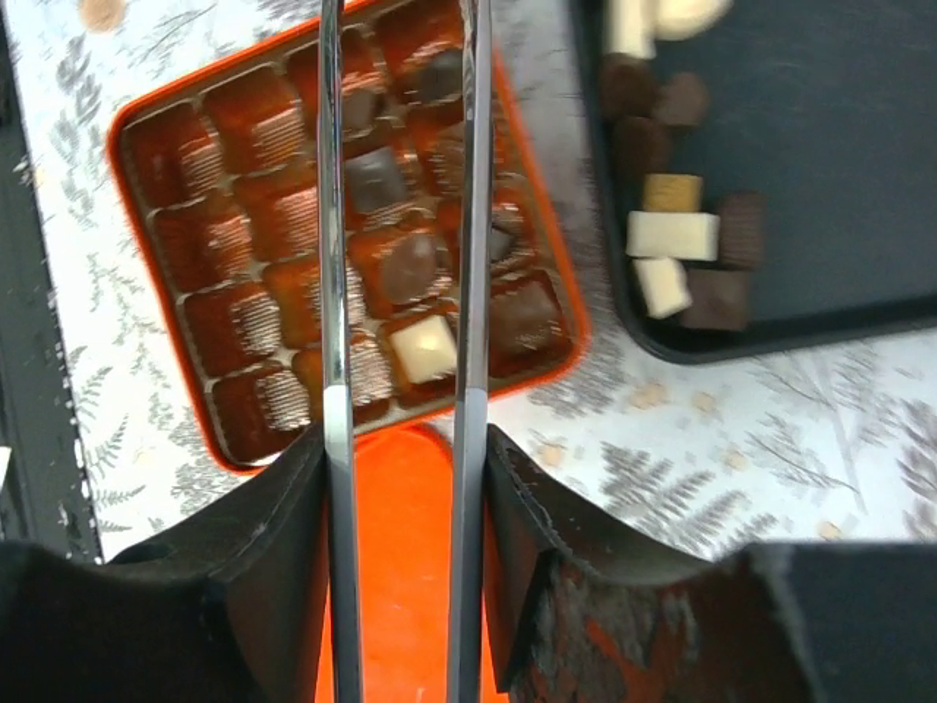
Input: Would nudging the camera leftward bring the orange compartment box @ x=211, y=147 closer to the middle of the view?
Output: yes
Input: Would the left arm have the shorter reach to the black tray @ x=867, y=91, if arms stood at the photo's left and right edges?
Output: no
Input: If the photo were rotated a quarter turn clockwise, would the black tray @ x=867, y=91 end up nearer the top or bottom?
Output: bottom
